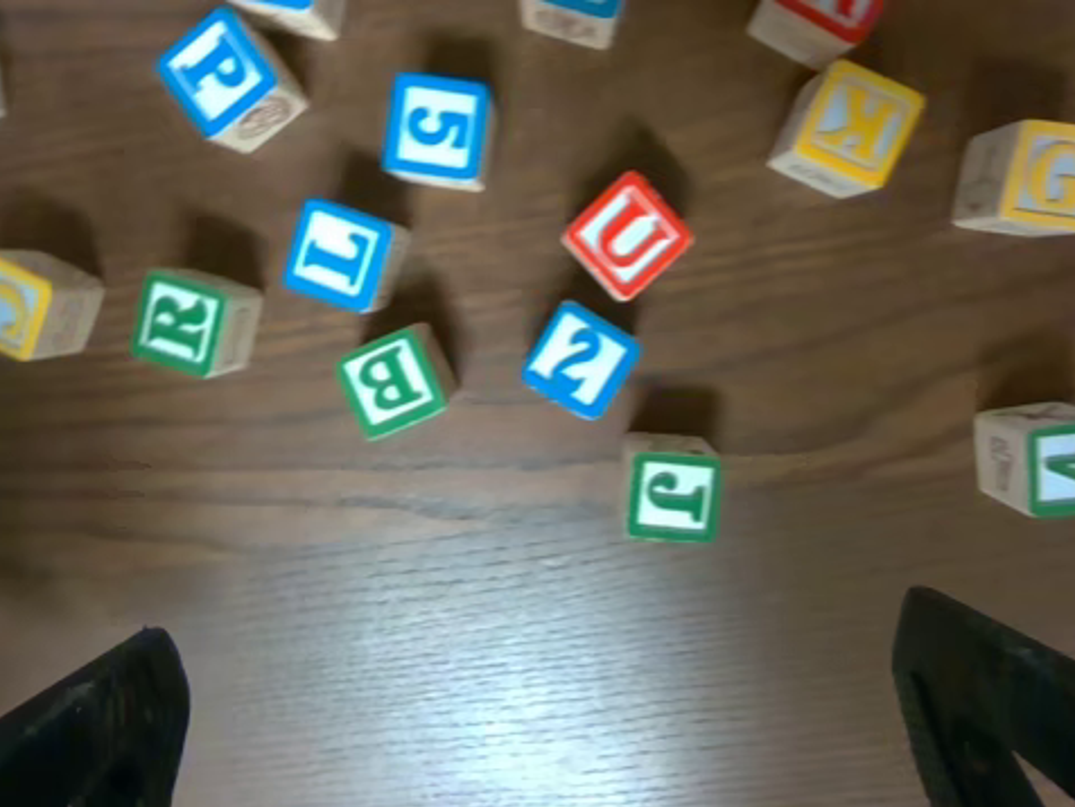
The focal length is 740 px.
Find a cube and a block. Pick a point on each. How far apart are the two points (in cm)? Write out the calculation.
Cube: at (1051, 455), depth ≈ 23.6 cm
Block: at (854, 111), depth ≈ 22.2 cm
Offset in the image plane ≈ 12.7 cm
Depth offset = 23.6 - 22.2 = 1.4 cm
Distance = √(offset in the image plane² + depth offset²) = √(12.7² + 1.4²) = 12.8 cm
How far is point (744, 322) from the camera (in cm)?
26.5
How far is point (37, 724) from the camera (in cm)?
7.0
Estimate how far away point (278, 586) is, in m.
0.293
